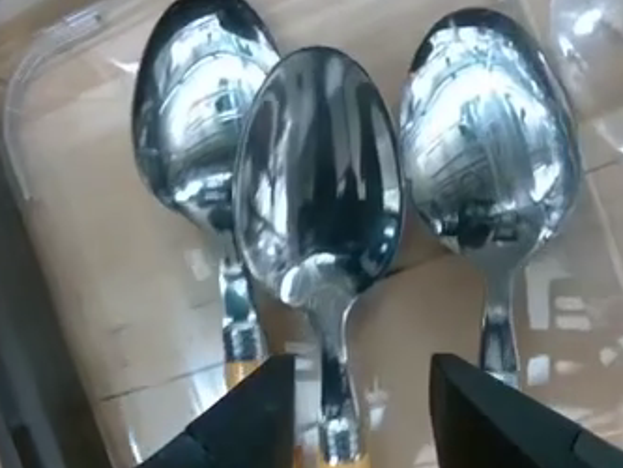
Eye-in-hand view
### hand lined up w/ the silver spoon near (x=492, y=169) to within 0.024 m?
No

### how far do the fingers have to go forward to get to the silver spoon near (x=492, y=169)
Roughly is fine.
Roughly 0.04 m ahead of the tips.

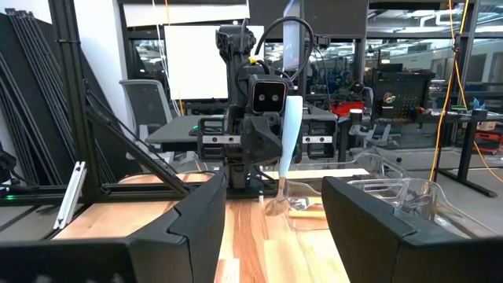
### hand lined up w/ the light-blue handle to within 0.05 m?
Yes

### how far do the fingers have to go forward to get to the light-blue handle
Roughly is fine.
Roughly 0.12 m ahead of the tips.

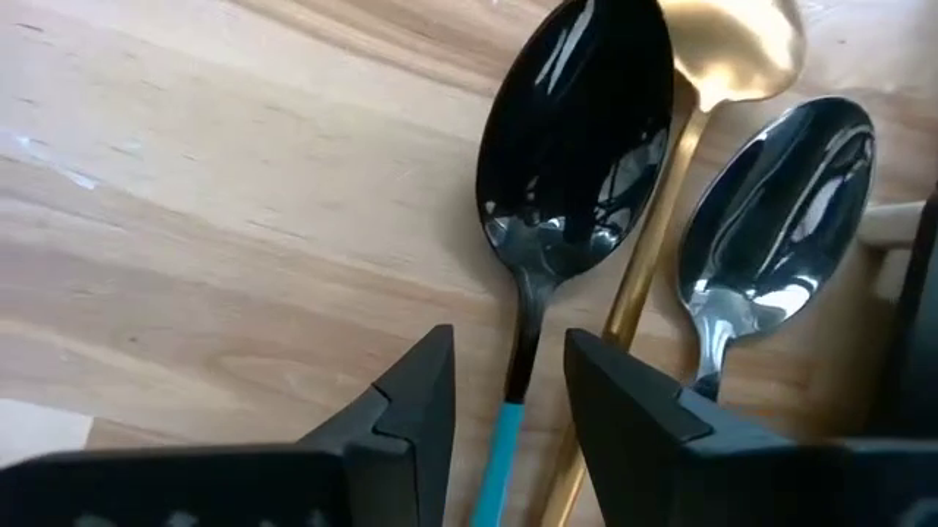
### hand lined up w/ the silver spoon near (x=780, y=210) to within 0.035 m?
No

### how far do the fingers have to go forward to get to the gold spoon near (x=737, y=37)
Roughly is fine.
Roughly 0.03 m ahead of the tips.

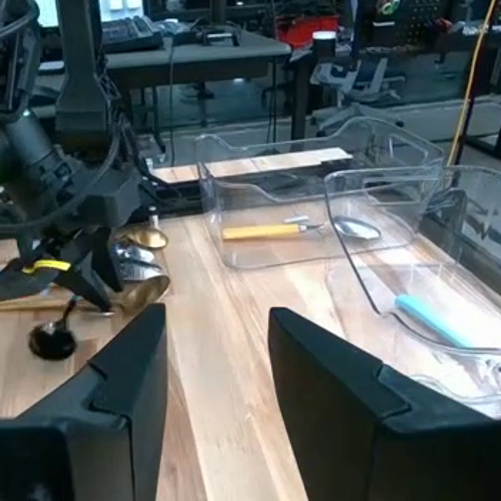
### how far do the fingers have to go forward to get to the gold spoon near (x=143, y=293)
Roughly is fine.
Roughly 0.33 m ahead of the tips.

